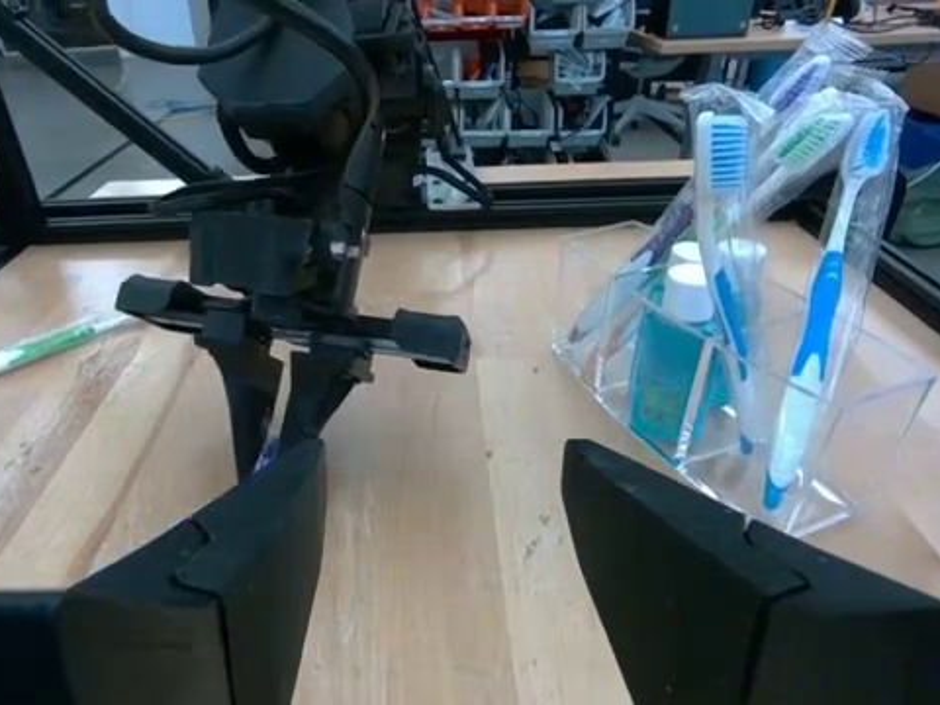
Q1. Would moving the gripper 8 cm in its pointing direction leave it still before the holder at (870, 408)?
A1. Yes.

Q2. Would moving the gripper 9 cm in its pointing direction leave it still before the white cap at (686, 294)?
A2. Yes.

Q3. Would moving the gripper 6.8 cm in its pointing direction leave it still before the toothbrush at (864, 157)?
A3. Yes.

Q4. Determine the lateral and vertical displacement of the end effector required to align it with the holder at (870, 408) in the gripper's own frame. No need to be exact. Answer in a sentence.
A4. The in-plane displacement from the gripper axis to the holder at (870, 408) amounts to 23 cm right and 8 cm down.

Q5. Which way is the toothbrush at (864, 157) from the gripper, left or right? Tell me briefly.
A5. Right for the toothbrush at (864, 157).

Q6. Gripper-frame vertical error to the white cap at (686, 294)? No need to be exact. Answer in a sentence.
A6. The up/down offset of the white cap at (686, 294) from the tool axis, in the gripper's frame, is 2 cm down.

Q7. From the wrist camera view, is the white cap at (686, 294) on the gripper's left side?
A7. No.

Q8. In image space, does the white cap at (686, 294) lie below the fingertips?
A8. No.

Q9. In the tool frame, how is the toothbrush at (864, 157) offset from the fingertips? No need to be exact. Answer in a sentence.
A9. Move 18 cm right, 4 cm up and 16 cm forward.

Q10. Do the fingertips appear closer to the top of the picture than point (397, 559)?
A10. Yes.

